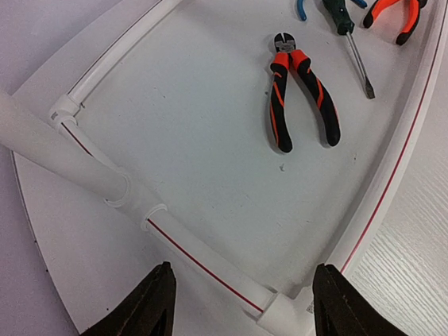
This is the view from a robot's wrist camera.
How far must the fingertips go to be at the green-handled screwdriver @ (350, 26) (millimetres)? 324
